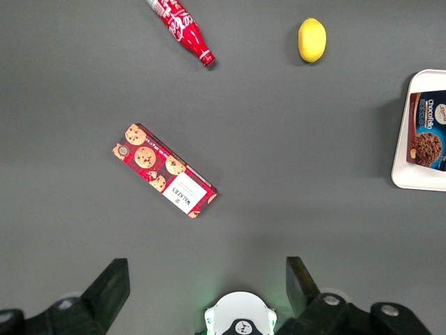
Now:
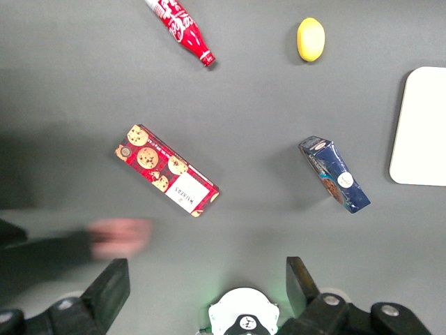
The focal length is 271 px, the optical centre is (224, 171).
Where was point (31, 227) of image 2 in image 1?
hidden
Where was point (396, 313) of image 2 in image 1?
on the gripper
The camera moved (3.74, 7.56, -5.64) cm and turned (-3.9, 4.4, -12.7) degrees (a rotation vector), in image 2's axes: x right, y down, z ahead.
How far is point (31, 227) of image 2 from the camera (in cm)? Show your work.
Same point in image 1: hidden, so can't triangulate
Estimated depth ~ 59.2 cm
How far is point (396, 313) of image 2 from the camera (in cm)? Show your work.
Same point in image 1: it moves with the camera, so can't triangulate
Estimated depth ~ 9.2 cm
